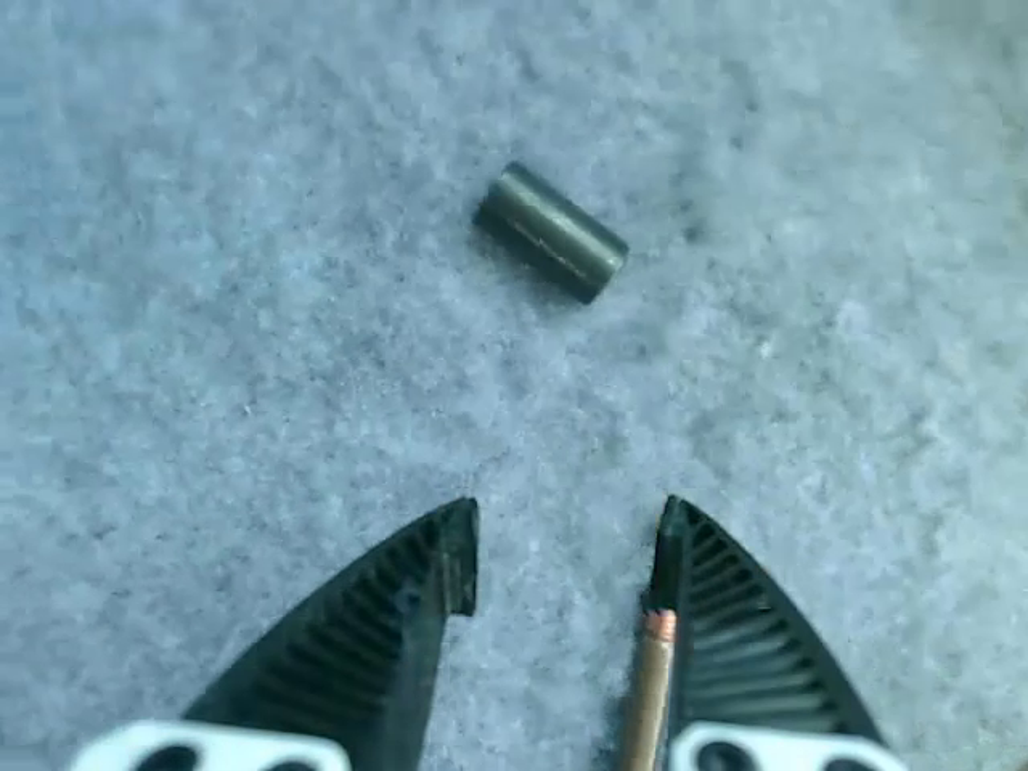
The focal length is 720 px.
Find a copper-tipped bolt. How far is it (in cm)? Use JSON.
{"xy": [651, 693], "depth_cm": 17.5}
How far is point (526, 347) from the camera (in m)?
0.179
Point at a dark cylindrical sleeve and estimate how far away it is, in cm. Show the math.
Position in the image: (550, 236)
Edge pixels: (491, 186), (611, 278)
Size in pixels = √((611 − 491)² + (278 − 186)²) = 151 px
Actual size ≈ 3.5 cm
Distance = focal length × actual size / size in pixels = 720 × 3.5 / 151 = 16.7 cm
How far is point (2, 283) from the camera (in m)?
0.165
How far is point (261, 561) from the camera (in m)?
0.172
